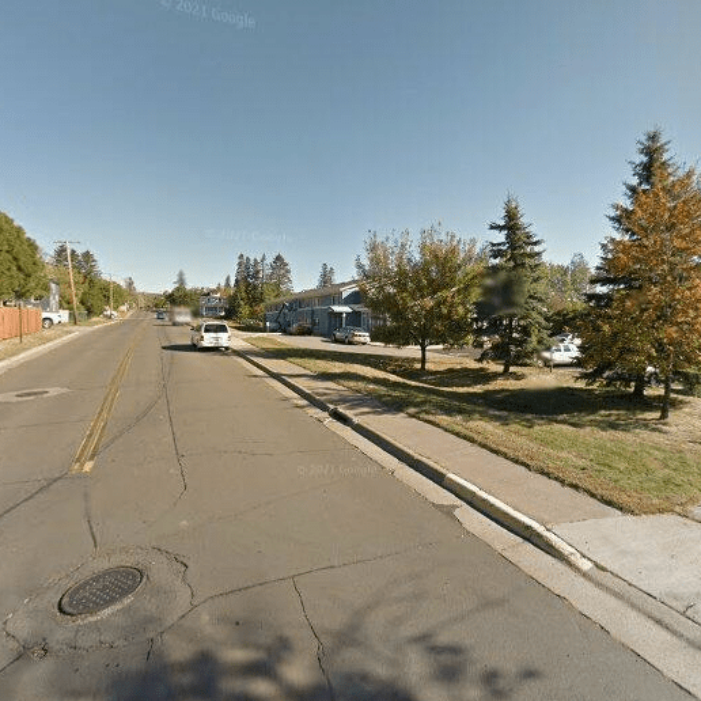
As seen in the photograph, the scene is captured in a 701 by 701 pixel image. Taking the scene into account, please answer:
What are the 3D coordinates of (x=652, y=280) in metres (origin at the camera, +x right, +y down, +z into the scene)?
(6.83, -1.58, 9.15)

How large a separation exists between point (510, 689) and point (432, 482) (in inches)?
125

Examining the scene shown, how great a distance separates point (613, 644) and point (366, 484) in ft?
10.6

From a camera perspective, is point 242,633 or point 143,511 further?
point 143,511

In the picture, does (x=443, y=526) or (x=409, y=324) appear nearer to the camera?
(x=443, y=526)

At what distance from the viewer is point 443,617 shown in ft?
10.5

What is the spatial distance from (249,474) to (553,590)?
13.0ft

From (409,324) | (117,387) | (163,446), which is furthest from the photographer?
(409,324)

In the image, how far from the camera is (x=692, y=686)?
2.58 m

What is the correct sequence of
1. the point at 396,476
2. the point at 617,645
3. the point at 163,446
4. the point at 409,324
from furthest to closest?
the point at 409,324 → the point at 163,446 → the point at 396,476 → the point at 617,645

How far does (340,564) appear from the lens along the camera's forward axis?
154 inches

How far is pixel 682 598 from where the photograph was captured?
3.26 metres

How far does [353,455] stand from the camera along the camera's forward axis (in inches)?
271

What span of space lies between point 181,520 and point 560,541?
3845mm

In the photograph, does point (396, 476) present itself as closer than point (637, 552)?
No

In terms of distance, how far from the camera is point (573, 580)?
3.59 meters

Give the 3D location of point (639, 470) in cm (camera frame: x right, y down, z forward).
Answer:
(401, 165, 578)

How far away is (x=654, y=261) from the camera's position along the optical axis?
8.66m

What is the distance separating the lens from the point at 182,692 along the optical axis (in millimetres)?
2658

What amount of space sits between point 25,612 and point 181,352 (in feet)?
65.1

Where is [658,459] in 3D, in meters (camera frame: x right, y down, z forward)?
(4.69, 1.65, 6.33)

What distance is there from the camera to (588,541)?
404cm

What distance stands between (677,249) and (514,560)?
26.5 feet
